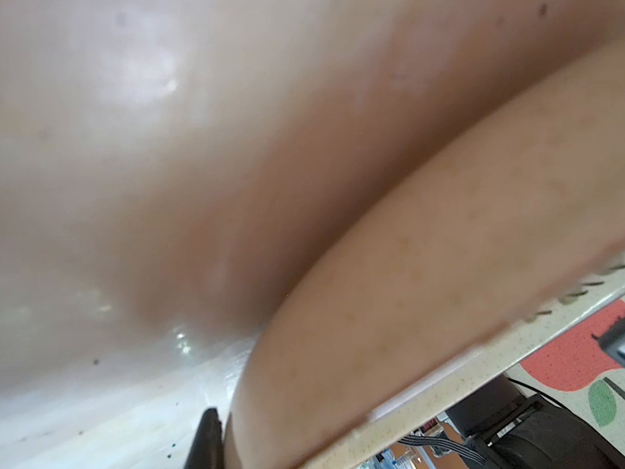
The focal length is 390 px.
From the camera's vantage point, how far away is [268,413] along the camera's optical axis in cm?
6.4

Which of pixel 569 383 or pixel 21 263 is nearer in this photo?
pixel 21 263

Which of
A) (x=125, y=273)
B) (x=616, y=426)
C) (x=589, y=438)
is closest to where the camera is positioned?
(x=125, y=273)

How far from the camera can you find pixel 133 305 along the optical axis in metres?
0.063

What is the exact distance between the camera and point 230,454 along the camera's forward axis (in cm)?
7.1

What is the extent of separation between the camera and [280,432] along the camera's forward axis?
0.200 feet

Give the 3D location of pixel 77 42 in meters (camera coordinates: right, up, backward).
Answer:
(-0.020, 0.015, -0.029)

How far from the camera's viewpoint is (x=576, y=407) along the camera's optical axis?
2.226 ft

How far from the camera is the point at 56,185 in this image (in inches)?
1.46

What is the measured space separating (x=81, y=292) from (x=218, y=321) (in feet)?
0.130

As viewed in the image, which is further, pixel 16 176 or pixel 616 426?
pixel 616 426

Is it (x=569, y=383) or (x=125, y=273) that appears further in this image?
(x=569, y=383)

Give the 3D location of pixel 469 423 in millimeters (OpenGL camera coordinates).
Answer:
(130, -152, -385)

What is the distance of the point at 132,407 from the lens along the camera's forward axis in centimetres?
9.7

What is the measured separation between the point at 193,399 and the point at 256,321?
42 millimetres

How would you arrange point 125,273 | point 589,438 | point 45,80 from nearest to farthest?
point 45,80, point 125,273, point 589,438

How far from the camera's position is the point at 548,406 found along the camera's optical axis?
38.7 centimetres

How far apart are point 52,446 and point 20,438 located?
0.014 metres

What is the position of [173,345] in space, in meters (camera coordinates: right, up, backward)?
(-0.032, -0.023, -0.084)

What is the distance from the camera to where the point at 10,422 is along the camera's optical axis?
68mm

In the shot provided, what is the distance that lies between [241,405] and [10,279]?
0.046 m

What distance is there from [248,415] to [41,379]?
1.48 inches
